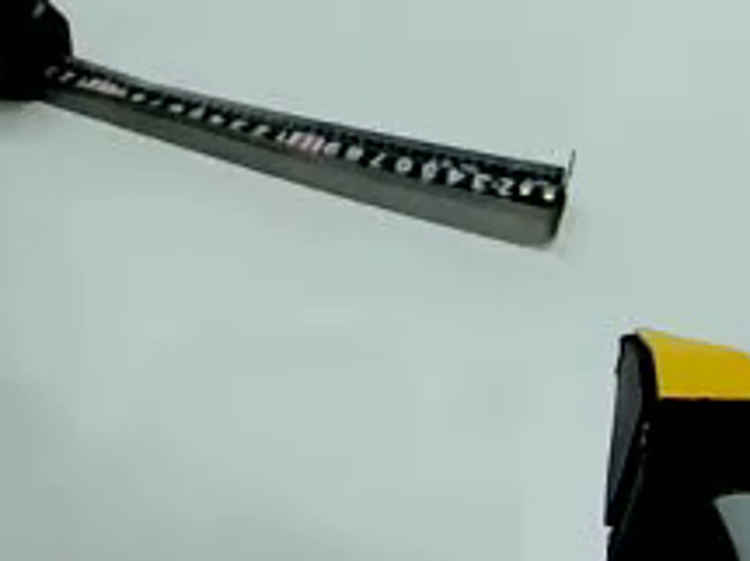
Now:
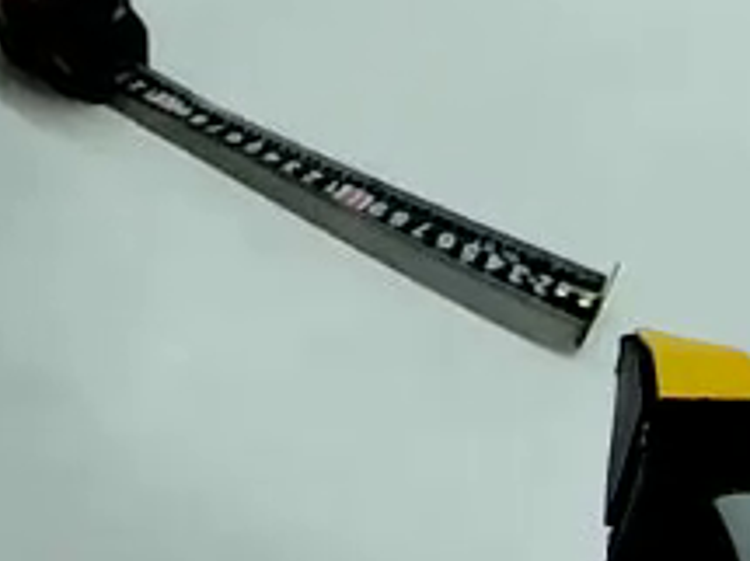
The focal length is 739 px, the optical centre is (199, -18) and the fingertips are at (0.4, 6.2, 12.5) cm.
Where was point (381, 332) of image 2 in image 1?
[350, 269]
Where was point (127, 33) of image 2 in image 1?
[49, 28]
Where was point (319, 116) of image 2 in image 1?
[249, 77]
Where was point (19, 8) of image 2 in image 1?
out of view
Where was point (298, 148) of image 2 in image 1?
[240, 107]
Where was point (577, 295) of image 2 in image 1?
[541, 190]
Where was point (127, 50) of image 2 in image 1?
[52, 45]
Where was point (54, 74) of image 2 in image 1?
out of view
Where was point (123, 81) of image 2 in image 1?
[53, 75]
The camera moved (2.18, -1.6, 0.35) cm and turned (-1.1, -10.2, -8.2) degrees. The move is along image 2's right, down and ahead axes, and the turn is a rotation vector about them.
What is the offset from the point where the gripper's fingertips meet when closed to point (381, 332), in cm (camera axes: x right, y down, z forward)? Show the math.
In image 1: (350, 269)
Lens distortion: too large to triangulate
Depth ~ 22.4 cm
Right of the camera ~ 6.2 cm
Down from the camera ~ 11.8 cm
From the fingertips = (right, down, depth) - fingertips = (6.2, 11.8, 22.4) - (0.4, 6.2, 12.5) = (5.8, 5.6, 9.9) cm
Would closing now pinch that exact spot? no
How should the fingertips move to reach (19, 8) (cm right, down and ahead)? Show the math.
In image 1: out of view, so can't triangulate
Depth ~ 34.3 cm
Right of the camera = (x - centre x) * depth / focal length = (19 - 199) * 34.3 / 739 = -8.4 cm
Down from the camera = (y - centre y) * depth / focal length = (8 - (-18)) * 34.3 / 739 = 1.2 cm
From the fingertips = (right, down, depth) - fingertips = (-8.4, 1.2, 34.3) - (0.4, 6.2, 12.5) = (-8.8, -5.0, 21.8) cm
Would closing now pinch that exact spot? no
